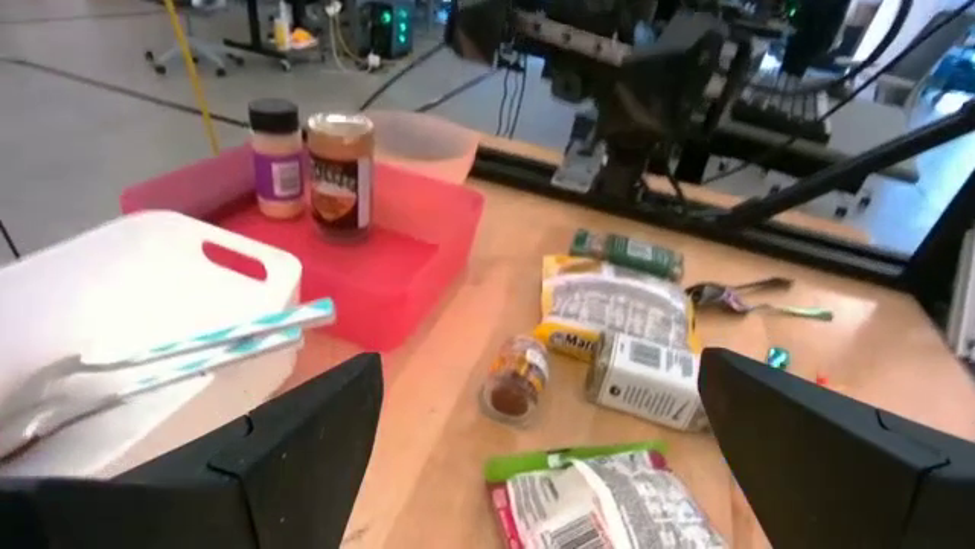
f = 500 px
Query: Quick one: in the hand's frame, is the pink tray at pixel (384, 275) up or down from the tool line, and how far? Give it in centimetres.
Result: down: 9.7
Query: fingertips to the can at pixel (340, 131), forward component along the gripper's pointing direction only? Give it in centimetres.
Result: 35.5
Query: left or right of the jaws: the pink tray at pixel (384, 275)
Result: left
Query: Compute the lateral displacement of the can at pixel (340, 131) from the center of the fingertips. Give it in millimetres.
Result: left: 145
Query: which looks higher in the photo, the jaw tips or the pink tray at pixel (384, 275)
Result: the pink tray at pixel (384, 275)
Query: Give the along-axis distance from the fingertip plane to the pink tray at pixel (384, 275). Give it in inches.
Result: 13.2
